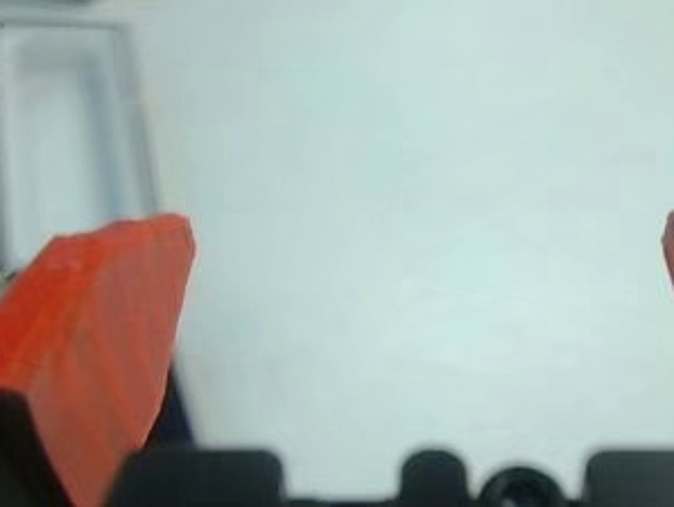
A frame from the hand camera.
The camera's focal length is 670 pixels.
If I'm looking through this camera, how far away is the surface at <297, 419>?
235 millimeters

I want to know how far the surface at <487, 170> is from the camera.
308 millimeters

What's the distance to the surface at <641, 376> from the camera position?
277 millimeters

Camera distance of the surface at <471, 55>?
340 millimeters

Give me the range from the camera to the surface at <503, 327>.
272 millimeters

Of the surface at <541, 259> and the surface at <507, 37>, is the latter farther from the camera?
yes

